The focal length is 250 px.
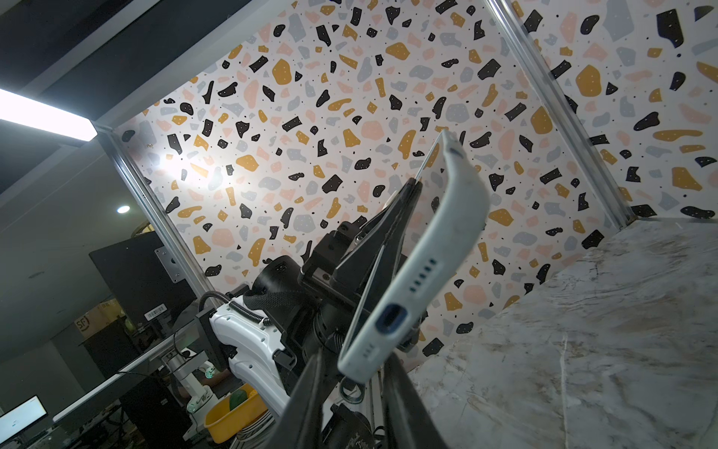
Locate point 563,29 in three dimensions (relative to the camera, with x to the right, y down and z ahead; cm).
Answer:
(46.4, -39.8, 55.6)

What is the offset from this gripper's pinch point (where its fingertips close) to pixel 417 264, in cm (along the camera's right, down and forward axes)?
(1.6, -4.1, -3.5)

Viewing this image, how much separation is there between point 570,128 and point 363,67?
555 mm

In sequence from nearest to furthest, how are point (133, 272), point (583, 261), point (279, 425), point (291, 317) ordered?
point (279, 425)
point (291, 317)
point (583, 261)
point (133, 272)

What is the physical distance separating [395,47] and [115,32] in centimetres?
182.7

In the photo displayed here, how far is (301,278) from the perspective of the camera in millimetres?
198

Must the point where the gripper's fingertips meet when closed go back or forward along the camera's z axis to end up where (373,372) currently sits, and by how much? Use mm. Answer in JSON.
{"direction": "back", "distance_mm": 18}

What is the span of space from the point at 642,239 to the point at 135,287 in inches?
49.14

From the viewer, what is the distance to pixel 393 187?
694 millimetres

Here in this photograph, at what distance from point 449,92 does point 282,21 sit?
500 millimetres

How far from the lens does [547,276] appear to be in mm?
672

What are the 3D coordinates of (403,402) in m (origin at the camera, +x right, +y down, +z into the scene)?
(0.014, 0.046, 0.068)

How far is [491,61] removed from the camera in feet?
2.191

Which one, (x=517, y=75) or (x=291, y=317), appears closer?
(x=291, y=317)

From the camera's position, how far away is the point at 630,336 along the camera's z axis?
1.265 feet

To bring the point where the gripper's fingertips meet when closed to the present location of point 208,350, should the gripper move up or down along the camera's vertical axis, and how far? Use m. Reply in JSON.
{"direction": "down", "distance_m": 0.151}

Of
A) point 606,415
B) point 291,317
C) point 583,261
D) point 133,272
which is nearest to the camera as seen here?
point 291,317

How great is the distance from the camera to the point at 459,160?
0.211 feet

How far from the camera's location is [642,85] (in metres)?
0.487

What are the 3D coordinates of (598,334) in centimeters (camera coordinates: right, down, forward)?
(40.6, 17.5, 41.7)

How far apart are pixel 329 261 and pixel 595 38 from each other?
2.338 feet

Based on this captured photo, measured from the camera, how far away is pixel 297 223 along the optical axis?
27.66 inches

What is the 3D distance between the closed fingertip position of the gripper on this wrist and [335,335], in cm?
12.5

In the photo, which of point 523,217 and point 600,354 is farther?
point 523,217

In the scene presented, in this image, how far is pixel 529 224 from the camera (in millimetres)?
674

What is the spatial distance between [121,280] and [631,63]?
4.161 ft

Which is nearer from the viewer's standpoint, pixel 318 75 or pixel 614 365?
pixel 614 365
